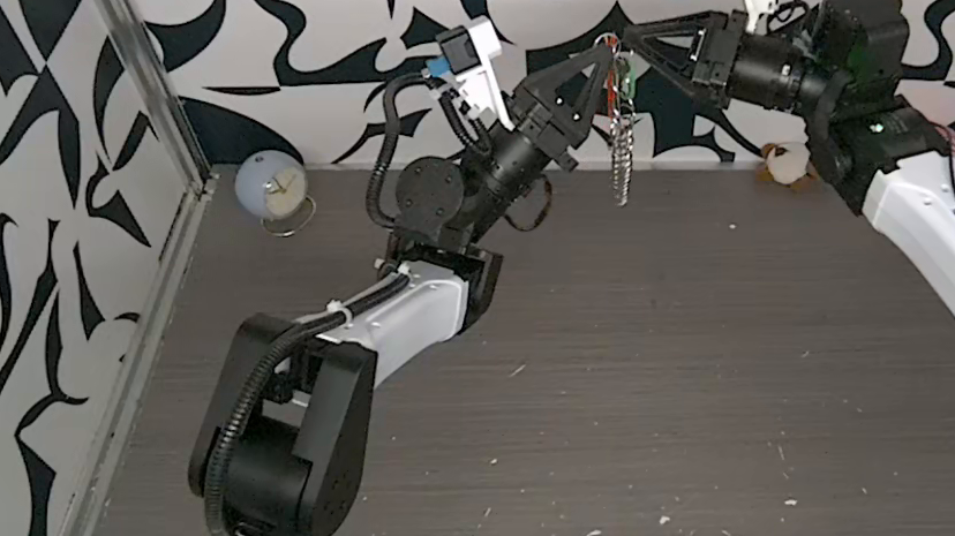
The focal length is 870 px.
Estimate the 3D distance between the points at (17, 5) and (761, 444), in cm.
91.1
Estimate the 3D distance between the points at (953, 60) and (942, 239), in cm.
66.2
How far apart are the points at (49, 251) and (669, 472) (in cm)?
71.9
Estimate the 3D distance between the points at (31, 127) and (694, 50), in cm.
69.8
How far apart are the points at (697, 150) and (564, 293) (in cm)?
32.2
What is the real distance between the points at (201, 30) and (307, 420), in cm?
75.4
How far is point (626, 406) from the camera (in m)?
1.007
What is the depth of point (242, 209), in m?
1.124
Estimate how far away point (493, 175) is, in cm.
75.3
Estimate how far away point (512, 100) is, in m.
0.753
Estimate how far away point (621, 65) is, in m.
0.771
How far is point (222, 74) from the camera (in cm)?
116.1
